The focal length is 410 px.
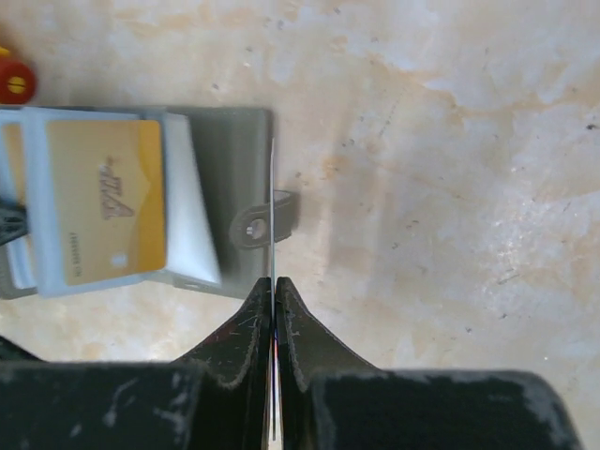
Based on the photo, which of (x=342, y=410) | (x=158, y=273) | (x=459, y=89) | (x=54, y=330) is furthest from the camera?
(x=54, y=330)

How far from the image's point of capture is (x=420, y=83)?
0.611 ft

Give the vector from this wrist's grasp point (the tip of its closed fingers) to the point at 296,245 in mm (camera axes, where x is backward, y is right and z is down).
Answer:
(-70, 7, -11)

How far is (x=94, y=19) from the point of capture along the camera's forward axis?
0.224 m

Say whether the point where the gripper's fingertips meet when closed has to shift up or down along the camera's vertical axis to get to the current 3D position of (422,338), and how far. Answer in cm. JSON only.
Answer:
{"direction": "down", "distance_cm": 3.7}

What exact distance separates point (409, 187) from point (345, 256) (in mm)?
48

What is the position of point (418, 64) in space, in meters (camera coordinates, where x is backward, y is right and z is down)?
(-0.185, 0.053, -0.073)

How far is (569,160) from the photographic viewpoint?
177 millimetres

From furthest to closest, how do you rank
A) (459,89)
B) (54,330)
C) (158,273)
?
(54,330) → (158,273) → (459,89)

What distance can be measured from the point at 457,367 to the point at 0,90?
294mm

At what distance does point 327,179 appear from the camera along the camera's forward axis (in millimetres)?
207

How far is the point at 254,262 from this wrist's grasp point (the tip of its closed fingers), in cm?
7.7

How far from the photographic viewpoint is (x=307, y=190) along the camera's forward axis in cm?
21.1

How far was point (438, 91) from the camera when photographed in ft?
0.607

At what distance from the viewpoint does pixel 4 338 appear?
0.997ft

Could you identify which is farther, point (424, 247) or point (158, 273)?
point (158, 273)

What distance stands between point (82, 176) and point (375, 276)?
0.157 m

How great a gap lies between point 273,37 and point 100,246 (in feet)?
0.459

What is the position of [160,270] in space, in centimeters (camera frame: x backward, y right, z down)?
(-23.5, -8.2, 2.7)

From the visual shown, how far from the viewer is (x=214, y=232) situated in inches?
8.96

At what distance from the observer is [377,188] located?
201 millimetres

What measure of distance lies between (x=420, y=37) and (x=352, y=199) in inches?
3.14

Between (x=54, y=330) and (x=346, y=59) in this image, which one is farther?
(x=54, y=330)

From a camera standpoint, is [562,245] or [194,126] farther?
[194,126]

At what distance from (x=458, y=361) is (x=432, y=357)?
13mm

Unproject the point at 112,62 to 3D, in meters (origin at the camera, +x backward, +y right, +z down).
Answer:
(-0.227, -0.107, -0.093)

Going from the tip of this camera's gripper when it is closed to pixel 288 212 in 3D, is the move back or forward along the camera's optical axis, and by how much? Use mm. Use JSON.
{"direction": "forward", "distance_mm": 63}
